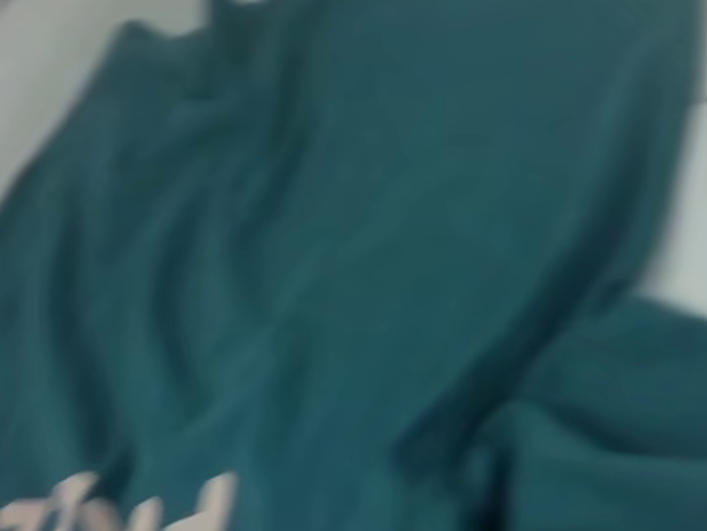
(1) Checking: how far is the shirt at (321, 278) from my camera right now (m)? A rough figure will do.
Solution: About 0.48 meters.
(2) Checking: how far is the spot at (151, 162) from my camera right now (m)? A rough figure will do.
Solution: About 0.67 meters.
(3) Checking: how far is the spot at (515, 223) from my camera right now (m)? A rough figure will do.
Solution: About 0.43 meters.
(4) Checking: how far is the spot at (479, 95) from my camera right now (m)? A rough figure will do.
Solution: About 0.52 meters.
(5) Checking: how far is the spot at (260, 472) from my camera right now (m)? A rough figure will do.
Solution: About 0.40 meters.
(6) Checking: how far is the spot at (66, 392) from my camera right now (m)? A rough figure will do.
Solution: About 0.52 meters.
